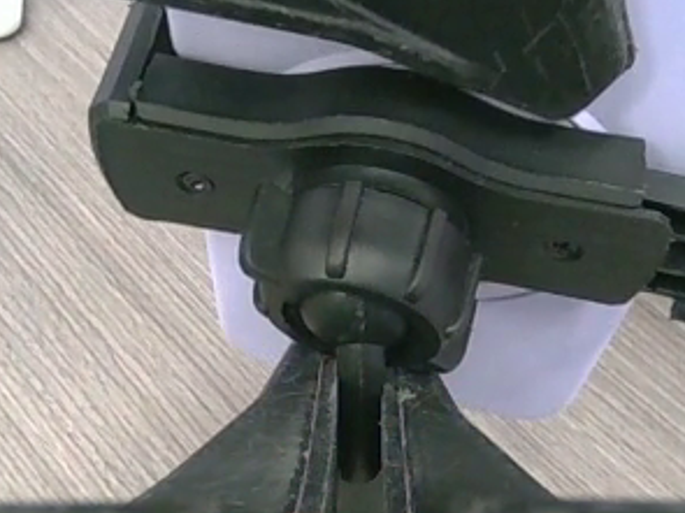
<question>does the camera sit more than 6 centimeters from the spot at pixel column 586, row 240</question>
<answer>Yes</answer>
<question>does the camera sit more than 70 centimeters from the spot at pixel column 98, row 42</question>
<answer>No</answer>
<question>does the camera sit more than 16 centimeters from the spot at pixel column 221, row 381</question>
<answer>Yes</answer>
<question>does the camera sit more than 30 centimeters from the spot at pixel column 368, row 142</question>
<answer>No</answer>
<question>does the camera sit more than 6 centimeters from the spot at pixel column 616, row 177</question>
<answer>Yes</answer>
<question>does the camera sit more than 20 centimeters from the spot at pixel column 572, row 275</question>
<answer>No</answer>
